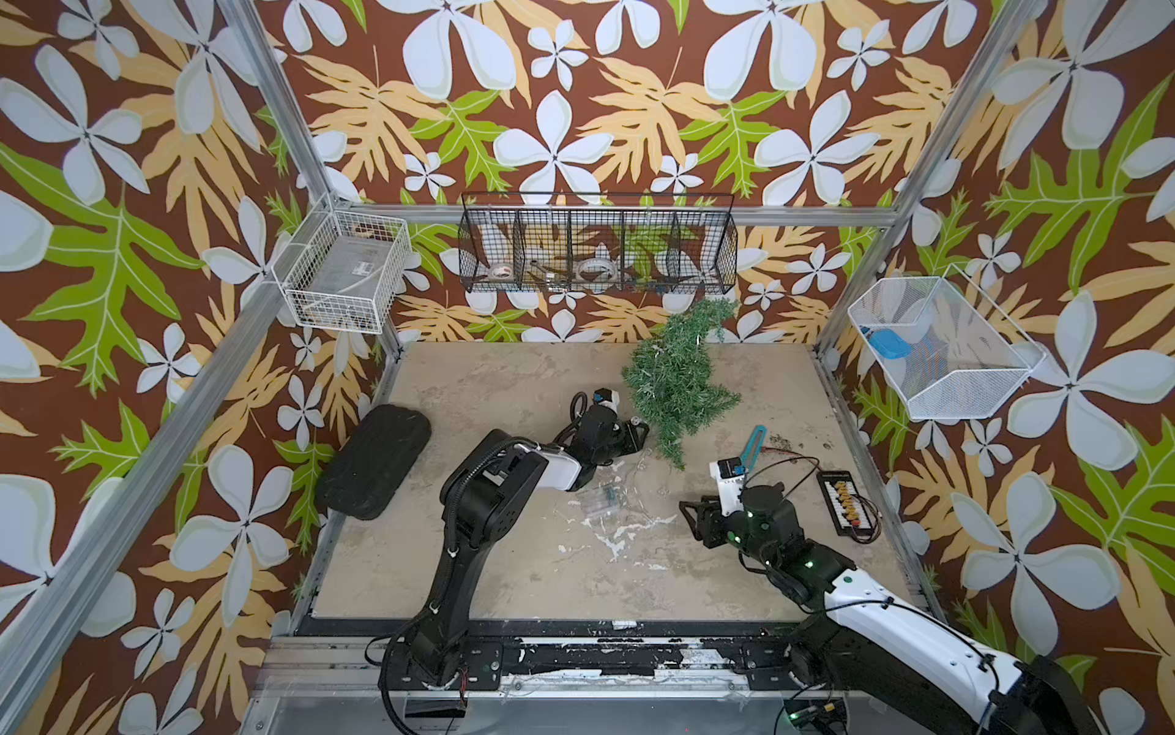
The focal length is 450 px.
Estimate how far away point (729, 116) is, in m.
0.818
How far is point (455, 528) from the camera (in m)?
0.587
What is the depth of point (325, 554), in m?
0.926
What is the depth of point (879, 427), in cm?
104.8
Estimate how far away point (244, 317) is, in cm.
70.2
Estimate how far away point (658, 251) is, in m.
1.007
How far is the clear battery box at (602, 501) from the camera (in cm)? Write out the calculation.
Endpoints: (580, 507), (623, 495)
Physical span ~ 9.4 cm
Span in pixels = sqrt((623 - 580)**2 + (507 - 495)**2) = 45 px
Depth = focal length * physical span / span in pixels = 450 * 9.4 / 45 = 94.0 cm
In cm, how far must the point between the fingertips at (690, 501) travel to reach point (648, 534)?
12.5
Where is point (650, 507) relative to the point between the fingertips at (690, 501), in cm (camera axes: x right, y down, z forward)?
-6.1, 3.8, 10.4
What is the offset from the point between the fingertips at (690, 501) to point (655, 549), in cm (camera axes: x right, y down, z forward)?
-5.9, 10.6, 4.7
